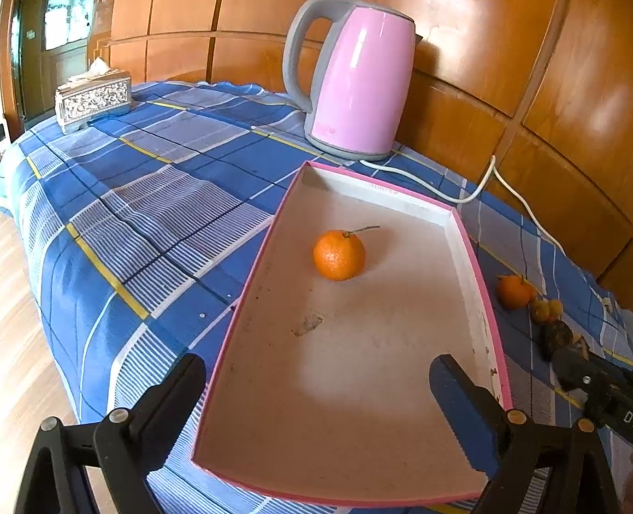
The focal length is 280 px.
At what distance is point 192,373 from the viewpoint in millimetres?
90

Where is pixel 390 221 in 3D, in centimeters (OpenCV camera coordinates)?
(8.1, -4.0, 30.1)

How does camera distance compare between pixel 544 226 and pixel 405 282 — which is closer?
pixel 405 282

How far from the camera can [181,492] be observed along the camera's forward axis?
0.352ft

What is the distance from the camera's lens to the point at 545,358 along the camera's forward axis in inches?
8.56

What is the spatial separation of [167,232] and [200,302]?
8.4 centimetres

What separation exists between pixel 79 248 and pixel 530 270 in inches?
21.43

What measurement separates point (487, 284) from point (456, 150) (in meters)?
0.323

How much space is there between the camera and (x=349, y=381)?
16.3cm

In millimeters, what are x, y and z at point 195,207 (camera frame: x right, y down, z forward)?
(-117, -49, 256)

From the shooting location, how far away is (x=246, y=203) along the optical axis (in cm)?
27.6

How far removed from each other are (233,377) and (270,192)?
0.204 meters

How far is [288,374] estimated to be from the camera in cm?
16.0

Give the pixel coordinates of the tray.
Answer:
[481, 274]

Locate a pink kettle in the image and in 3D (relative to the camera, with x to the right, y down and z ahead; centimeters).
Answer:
(357, 82), at (5.4, -23.5, 32.4)

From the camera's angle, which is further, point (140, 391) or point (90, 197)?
point (90, 197)

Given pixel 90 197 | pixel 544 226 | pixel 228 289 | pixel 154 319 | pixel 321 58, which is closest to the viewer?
pixel 154 319

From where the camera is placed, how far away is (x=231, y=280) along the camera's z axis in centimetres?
20.0

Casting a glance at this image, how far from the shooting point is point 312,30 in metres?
0.463
